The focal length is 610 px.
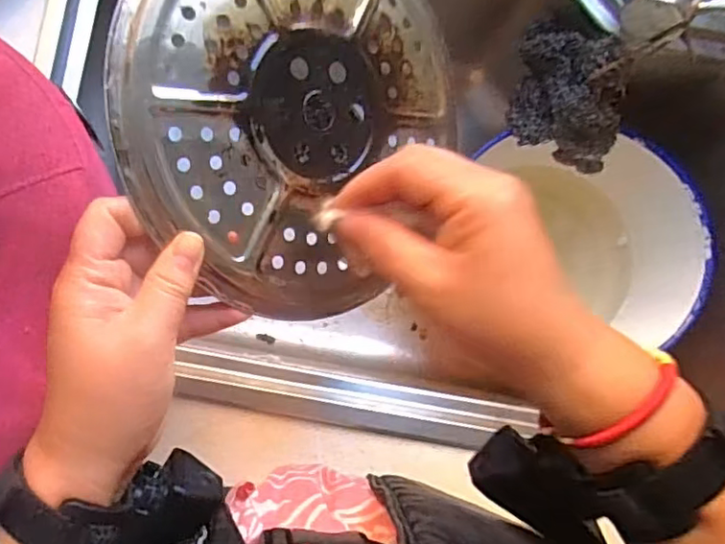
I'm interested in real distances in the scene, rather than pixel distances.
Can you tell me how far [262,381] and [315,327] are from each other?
0.21m

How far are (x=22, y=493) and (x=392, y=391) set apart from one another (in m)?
0.32

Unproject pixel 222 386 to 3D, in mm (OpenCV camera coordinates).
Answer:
(-110, 89, 461)

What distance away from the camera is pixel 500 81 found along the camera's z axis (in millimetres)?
703

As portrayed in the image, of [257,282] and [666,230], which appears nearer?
[257,282]

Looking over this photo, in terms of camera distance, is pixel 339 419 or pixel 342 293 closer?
pixel 342 293

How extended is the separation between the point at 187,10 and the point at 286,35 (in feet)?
0.16

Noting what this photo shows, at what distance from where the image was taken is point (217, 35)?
10.73 inches

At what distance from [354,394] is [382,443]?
0.145 feet

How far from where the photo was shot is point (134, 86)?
25.2cm

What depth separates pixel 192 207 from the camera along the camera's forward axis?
27.2cm

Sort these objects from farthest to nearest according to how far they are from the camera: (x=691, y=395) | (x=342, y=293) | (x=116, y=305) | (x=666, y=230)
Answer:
(x=666, y=230) → (x=342, y=293) → (x=691, y=395) → (x=116, y=305)

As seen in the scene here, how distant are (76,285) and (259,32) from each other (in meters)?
0.14

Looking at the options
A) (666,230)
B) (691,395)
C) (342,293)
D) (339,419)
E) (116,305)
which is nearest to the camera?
(116,305)

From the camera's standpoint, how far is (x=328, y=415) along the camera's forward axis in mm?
485

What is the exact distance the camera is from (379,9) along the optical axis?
0.33 m

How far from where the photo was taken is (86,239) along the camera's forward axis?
247mm

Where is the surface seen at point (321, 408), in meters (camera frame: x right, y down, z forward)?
(-0.035, 0.109, 0.486)

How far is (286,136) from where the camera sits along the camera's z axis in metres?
0.30

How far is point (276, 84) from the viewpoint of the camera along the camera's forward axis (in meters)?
0.29

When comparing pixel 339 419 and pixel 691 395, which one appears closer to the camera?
pixel 691 395

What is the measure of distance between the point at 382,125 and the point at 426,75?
1.81 inches

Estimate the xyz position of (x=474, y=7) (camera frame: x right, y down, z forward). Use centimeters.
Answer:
(11.4, -28.5, 69.1)
